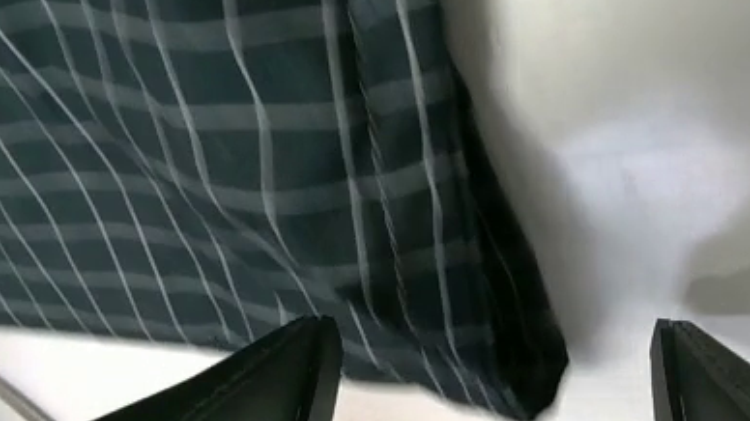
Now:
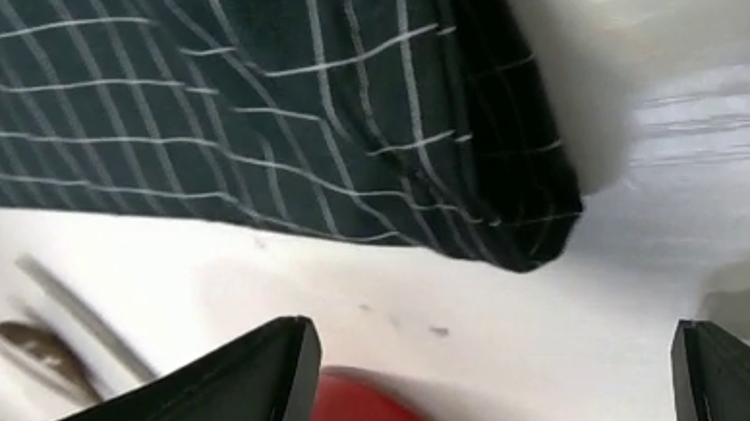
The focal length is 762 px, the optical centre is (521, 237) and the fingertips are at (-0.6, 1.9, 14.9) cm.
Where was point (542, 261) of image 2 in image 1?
[537, 411]
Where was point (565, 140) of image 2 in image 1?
[553, 305]
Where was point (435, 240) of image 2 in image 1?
[441, 389]
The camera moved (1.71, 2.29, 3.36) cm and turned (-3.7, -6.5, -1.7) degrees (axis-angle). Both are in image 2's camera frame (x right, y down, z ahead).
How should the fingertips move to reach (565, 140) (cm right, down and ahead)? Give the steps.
Match in image 1: (553, 305)
Lens distortion: small
With the camera's turn undone = (553, 305) rotated by (3.7, 6.5, 1.7) degrees = (639, 258)
Disparity in y = 258 - 140 = 118 px
Pixels from centre = 258 - 237 = 21 px
Depth = (focal length * move down - pixels from centre * move ahead) / disparity = (762 * 2.29 - 21 * 3.36) / 118 = (1744.98 - 70.56) / 118 = 1674.42 / 118 = 14.2 cm
Right of the camera = (x - centre x) * depth / focal length = (565 - 521) * 14.2 / 762 = 0.8 cm
Down from the camera = (y - centre y) * depth / focal length = (140 - 237) * 14.2 / 762 = -1.8 cm
Offset = (right, down, depth) - fingertips = (0.8, -1.8, 14.2) - (-0.6, 1.9, 14.9) = (1.4, -3.7, -0.7) cm
Would closing now pinch that exact spot? no
